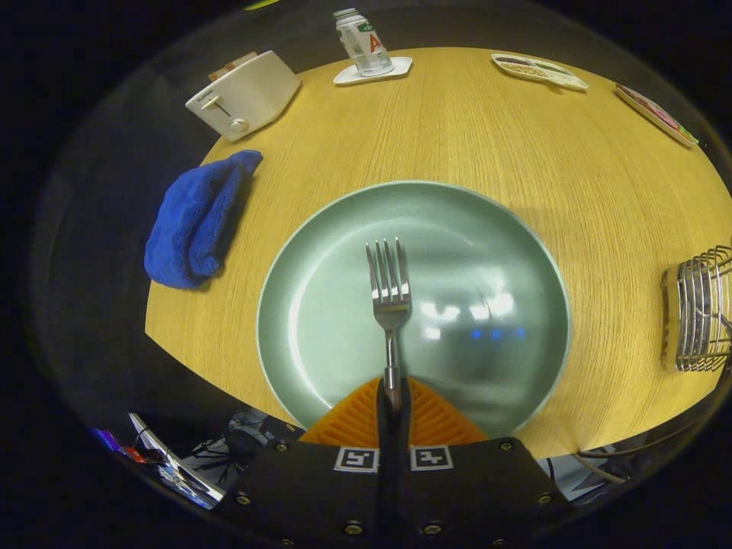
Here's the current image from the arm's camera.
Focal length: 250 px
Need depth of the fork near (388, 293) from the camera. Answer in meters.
0.176 meters.

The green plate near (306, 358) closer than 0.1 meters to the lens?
No.

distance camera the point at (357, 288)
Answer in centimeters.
19.3 centimeters.

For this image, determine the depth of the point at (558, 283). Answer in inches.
4.6 inches.

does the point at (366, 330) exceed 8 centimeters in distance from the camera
Yes.

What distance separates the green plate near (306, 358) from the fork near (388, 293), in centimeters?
9.2 centimeters.

